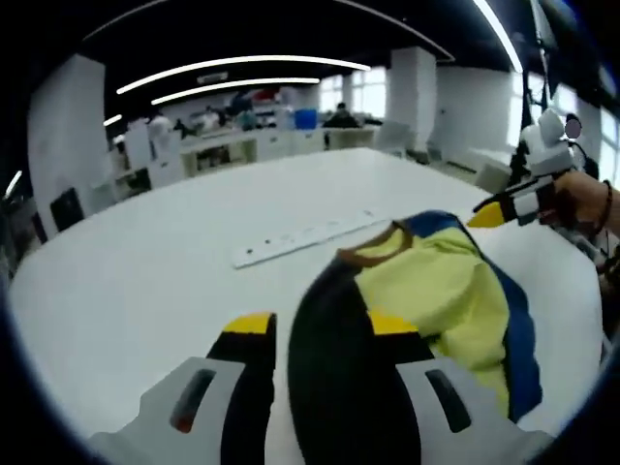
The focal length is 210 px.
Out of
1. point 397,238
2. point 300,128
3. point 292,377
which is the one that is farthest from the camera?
point 300,128

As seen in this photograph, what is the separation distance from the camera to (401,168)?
68.9 cm

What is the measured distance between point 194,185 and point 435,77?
4824 mm

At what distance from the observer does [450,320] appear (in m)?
0.146

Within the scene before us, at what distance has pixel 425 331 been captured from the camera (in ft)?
0.479

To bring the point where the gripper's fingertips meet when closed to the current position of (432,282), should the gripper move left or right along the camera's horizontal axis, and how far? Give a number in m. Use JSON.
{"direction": "right", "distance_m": 0.122}

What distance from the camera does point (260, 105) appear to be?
197.54 inches

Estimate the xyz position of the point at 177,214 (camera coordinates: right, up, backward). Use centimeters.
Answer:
(-34.3, 3.0, -41.9)

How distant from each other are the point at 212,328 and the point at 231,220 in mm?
243

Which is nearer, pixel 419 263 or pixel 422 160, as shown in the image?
pixel 419 263

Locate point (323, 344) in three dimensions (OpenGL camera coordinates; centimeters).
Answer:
(0.4, -10.3, -16.0)

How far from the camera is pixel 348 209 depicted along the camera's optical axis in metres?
0.405

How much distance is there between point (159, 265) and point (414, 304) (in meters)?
0.364

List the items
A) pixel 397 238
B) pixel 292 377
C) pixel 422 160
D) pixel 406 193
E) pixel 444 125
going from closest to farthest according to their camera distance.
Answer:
pixel 292 377 → pixel 397 238 → pixel 406 193 → pixel 422 160 → pixel 444 125

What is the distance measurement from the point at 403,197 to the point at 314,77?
6599mm

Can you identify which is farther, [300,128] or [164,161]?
[300,128]

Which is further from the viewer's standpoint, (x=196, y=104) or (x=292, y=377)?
(x=196, y=104)

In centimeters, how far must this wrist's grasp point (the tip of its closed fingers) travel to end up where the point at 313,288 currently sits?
9.9

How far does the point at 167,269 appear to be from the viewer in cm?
25.5

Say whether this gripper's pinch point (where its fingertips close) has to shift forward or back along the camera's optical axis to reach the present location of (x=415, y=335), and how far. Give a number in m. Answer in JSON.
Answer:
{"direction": "back", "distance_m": 0.047}

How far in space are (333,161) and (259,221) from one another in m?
0.483

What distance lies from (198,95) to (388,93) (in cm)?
510.3

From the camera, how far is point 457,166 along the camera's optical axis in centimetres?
360.3

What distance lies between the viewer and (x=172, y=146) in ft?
4.943

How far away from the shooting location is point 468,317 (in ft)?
0.481

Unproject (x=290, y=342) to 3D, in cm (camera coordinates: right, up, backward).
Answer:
(-2.5, -10.4, -16.4)

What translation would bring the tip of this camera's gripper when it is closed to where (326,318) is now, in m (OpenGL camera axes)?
(0.011, -0.036, -0.056)
